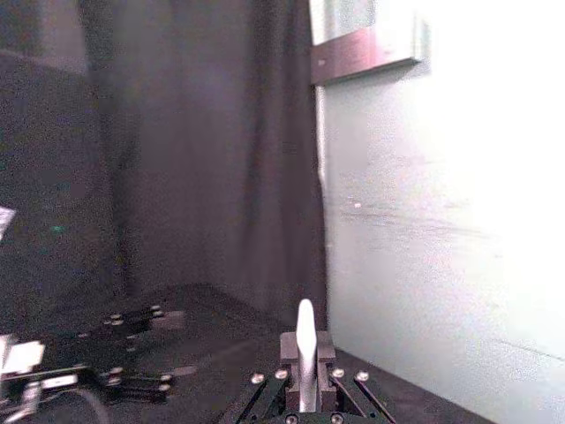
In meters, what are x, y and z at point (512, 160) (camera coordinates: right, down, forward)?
(0.384, -0.087, 0.574)

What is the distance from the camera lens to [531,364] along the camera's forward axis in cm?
61.5

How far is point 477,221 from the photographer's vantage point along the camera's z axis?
2.082 ft

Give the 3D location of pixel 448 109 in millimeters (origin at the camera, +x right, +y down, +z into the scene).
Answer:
(305, -189, 630)

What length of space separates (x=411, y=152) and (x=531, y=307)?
348 mm

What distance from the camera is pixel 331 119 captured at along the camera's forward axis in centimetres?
82.6

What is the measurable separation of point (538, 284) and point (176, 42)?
79.4cm

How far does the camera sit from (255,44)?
0.747 m

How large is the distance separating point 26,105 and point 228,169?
0.374 m

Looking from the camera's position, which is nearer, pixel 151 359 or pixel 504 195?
pixel 151 359

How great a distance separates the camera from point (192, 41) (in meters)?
0.693

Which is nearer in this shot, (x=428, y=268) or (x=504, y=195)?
(x=504, y=195)

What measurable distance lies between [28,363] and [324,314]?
2.468 feet

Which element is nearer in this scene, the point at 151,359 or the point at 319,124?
the point at 151,359

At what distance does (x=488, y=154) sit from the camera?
0.598 m

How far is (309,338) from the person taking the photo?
144 millimetres

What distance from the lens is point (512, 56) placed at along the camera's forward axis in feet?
1.795

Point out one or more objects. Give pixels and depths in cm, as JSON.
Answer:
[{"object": "spoon", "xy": [305, 340], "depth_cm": 14.3}]
